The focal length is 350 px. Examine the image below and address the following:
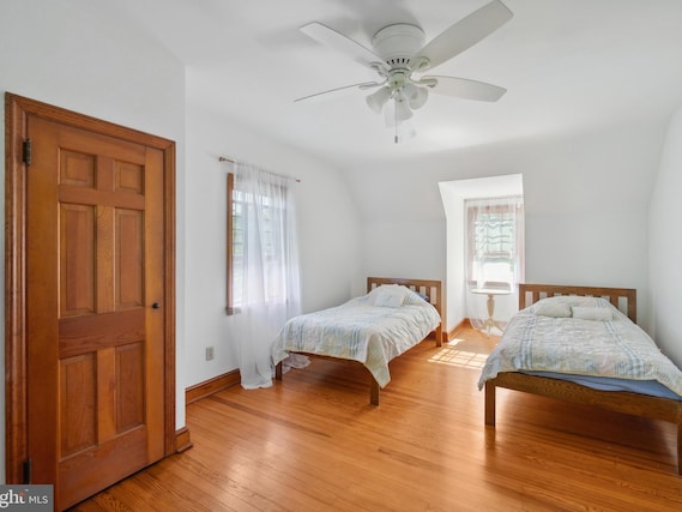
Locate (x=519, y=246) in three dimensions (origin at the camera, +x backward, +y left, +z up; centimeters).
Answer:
(-508, -267, 14)

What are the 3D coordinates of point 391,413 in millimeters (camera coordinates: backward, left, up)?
(-2733, -402, -1243)

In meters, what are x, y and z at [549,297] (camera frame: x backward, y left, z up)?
(-4.04, -2.49, -0.50)

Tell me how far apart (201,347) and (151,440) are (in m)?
1.02

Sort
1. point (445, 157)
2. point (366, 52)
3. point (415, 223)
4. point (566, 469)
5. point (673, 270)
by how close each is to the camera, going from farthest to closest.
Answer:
point (415, 223) > point (445, 157) > point (673, 270) > point (566, 469) > point (366, 52)

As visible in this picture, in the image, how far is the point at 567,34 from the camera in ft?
5.91

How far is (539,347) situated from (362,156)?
286cm

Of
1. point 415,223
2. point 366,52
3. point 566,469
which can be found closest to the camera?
point 366,52

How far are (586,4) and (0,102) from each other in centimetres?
268

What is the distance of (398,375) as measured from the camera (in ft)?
11.6

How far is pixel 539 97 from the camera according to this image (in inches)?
99.8

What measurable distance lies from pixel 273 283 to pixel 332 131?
1.64m

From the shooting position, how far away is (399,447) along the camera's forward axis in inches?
87.8

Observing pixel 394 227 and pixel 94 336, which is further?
pixel 394 227

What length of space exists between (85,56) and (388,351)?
2886mm

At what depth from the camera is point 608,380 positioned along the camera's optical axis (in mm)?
2192

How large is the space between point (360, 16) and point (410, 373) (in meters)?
3.12

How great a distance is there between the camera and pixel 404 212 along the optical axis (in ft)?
16.5

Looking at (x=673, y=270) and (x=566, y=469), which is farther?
(x=673, y=270)

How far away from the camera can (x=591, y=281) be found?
161 inches

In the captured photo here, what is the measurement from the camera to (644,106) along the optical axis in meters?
2.69

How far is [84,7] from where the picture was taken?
181 centimetres
